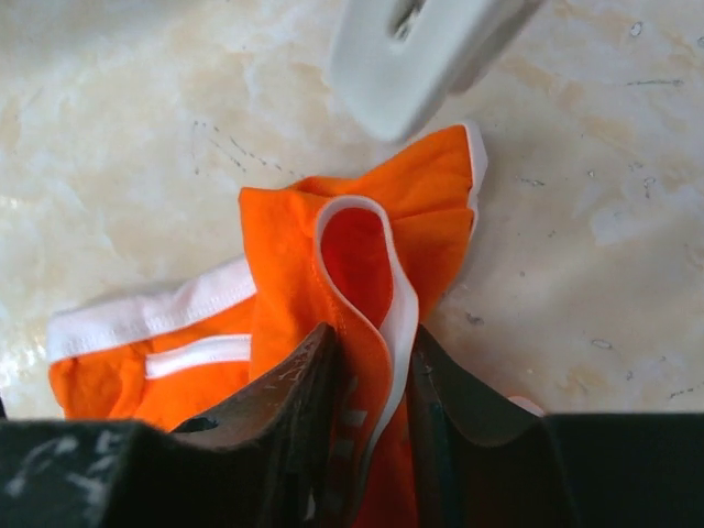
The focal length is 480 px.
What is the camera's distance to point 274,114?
0.198 meters

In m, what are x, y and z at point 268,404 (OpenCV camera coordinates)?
(-0.015, 0.025, 0.085)

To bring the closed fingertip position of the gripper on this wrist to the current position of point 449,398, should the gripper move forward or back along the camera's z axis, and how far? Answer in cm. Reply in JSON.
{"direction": "back", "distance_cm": 6.3}

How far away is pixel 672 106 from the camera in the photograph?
16.0cm

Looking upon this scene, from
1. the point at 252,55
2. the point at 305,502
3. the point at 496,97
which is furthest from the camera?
the point at 252,55

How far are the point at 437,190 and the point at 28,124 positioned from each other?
195 millimetres

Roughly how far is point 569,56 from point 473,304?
3.92 inches

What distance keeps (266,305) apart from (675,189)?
0.473 ft

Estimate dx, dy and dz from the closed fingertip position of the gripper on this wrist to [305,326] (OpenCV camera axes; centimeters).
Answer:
(-2.1, -0.2, 0.3)

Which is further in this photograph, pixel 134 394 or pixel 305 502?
pixel 134 394

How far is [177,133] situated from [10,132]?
0.087 meters

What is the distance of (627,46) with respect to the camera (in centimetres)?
16.7

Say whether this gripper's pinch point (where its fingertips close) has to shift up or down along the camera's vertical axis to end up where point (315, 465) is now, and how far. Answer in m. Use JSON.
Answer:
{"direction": "down", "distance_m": 0.020}

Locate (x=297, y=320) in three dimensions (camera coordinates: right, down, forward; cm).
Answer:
(-1.7, 1.8, 15.2)

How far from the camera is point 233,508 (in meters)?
0.054

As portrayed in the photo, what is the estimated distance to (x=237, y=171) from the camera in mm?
198

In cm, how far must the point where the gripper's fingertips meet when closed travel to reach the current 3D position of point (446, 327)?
3.3

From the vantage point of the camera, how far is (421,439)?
3.81 inches

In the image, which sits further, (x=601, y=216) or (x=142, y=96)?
(x=142, y=96)

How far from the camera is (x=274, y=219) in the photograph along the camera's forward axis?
0.157m

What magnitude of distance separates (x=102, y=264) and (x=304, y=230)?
104mm

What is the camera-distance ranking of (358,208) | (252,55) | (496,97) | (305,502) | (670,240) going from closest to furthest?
(305,502) → (358,208) → (670,240) → (496,97) → (252,55)

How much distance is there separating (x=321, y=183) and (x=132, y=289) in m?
0.091

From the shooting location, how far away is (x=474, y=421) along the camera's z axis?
0.073m

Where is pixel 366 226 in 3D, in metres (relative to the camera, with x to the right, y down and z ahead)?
(0.004, -0.011, 0.136)

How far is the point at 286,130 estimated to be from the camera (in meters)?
0.195

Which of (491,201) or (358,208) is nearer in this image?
(358,208)
